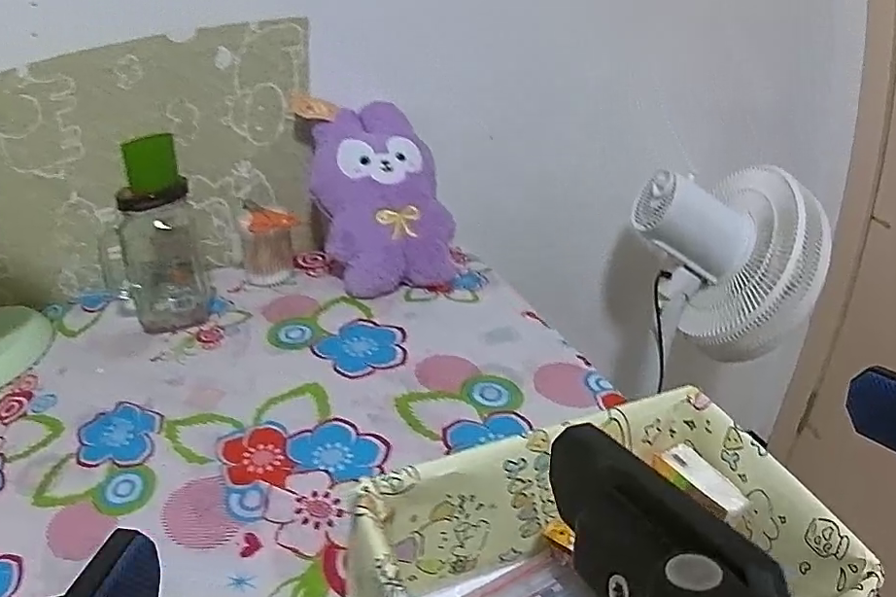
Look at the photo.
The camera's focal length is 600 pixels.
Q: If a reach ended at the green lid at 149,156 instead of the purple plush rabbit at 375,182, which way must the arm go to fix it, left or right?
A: right
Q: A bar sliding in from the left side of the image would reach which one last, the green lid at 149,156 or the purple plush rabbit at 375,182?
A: the purple plush rabbit
